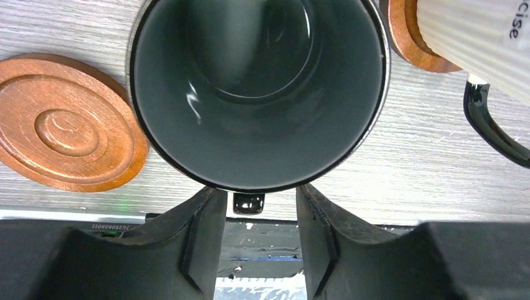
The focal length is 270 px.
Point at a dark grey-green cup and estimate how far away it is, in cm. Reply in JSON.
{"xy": [258, 77], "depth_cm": 13.3}
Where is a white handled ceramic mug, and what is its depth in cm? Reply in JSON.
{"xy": [475, 30], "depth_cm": 11.8}
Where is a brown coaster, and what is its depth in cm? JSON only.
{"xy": [74, 144], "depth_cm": 19.8}
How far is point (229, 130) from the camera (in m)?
0.126
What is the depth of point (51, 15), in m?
0.154
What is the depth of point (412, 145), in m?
0.241
